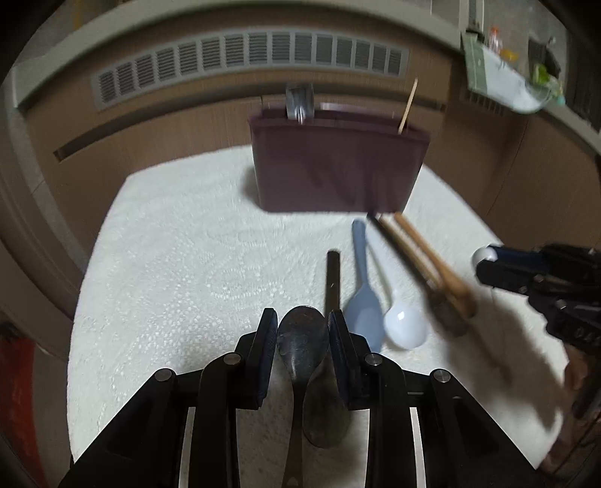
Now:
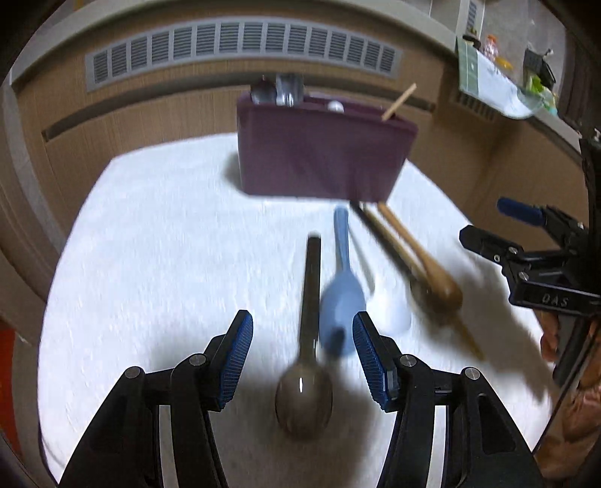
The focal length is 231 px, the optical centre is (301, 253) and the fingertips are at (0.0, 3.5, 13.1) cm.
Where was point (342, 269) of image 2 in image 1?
[361, 284]
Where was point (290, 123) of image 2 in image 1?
[303, 140]
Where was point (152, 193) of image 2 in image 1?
[171, 212]
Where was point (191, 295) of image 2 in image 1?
[217, 314]
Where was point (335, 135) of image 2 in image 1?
[349, 149]
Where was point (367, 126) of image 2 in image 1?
[381, 139]
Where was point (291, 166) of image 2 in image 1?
[308, 180]
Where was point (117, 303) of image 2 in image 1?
[145, 323]
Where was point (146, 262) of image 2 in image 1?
[171, 282]
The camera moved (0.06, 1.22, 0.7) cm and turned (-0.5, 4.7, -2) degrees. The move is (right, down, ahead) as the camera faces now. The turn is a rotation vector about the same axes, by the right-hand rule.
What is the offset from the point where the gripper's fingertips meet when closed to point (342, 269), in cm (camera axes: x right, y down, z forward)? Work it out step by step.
Match in image 1: (361, 284)
Lens distortion: too large to triangulate
Depth: about 17.8 cm
Right of the camera = (x - centre x) * depth / focal length = (342 - 301) * 17.8 / 231 = 3.2 cm
Down from the camera = (y - centre y) * depth / focal length = (269 - 253) * 17.8 / 231 = 1.2 cm
Offset = (right, down, depth) - fingertips = (3.2, 1.2, 17.8) - (0.0, 3.5, 13.1) = (3.2, -2.3, 4.7) cm
Between the fingers? no
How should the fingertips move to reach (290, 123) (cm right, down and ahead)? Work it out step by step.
Match in image 1: (303, 140)
Lens distortion: too large to triangulate
Depth: about 18.2 cm
Right of the camera: about -1.0 cm
Down from the camera: about -11.6 cm
Offset = (right, down, depth) - fingertips = (-1.0, -11.6, 18.2) - (0.0, 3.5, 13.1) = (-1.0, -15.1, 5.1) cm
Between the fingers? no
